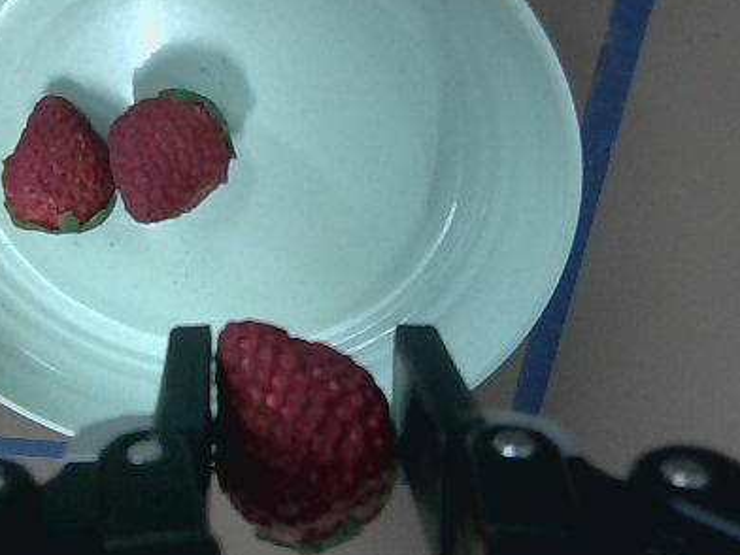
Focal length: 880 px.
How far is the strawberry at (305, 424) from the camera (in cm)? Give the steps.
Real size ~ 3.1 cm
Edge pixels: (304, 550), (307, 342)
Size in the image = sqrt((307 - 304)**2 + (550 - 342)**2) = 208 px
Depth = focal length * real size / size in the image = 880 * 3.1 / 208 = 13.1 cm
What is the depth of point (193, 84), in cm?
23.3
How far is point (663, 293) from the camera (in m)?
0.266
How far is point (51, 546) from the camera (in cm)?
10.3
